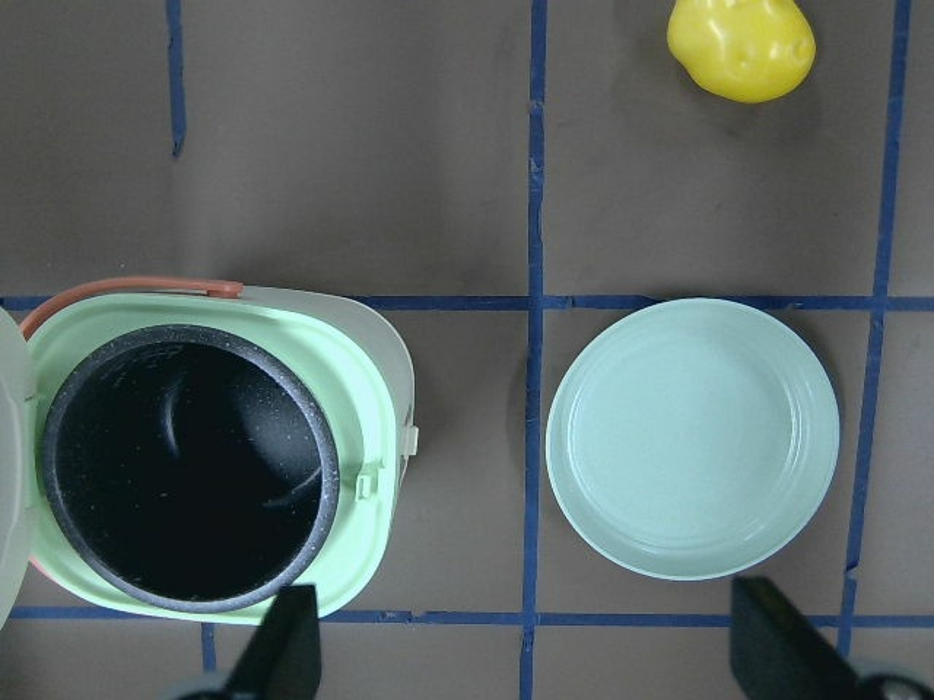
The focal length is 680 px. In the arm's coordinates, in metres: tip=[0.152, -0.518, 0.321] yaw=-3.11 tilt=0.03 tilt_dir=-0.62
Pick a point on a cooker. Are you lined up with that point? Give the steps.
Cooker: pixel (364, 438)
Going straight down, the gripper lands at: (499, 387)
Gap right in the image ≈ -0.065 m
Gap up in the image ≈ 0.005 m (measured parallel to the ground, though from here the point appears below the landing spot)
Image right, in the arm's axes = (cos(yaw), sin(yaw)) = (cos(-3.11), sin(-3.11)) = (-1.000, -0.032)
Image up, in the arm's axes = (-sin(yaw), cos(yaw)) = (0.032, -1.000)
Move = gap right · image right + gap up · image up = -0.065 · (-1.000, -0.032) + 0.005 · (0.032, -1.000) = (0.065, -0.003) m
Goal = tip + move = (0.152, -0.518) + (0.065, -0.003) = (0.217, -0.521) m
Length of the move = √(0.065² + (-0.003)²) = 0.065 m
Lined up (within 0.02 m)? 0.065 ≥ 0.02, so no
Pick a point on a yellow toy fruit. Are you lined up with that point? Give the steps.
Yellow toy fruit: pixel (739, 45)
Going straight down, the gripper lands at: (499, 387)
Gap right in the image ≈ 0.148 m
Gap up in the image ≈ 0.213 m
Image right, in the arm's axes = (cos(yaw), sin(yaw)) = (cos(-3.11), sin(-3.11)) = (-1.000, -0.032)
Image up, in the arm's axes = (-sin(yaw), cos(yaw)) = (0.032, -1.000)
Move = gap right · image right + gap up · image up = 0.148 · (-1.000, -0.032) + 0.213 · (0.032, -1.000) = (-0.141, -0.218) m
Goal = tip + move = (0.152, -0.518) + (-0.141, -0.218) = (0.011, -0.736) m
Length of the move = √((-0.141)² + (-0.218)²) = 0.260 m
Lined up (within 0.02 m)? 0.260 ≥ 0.02, so no
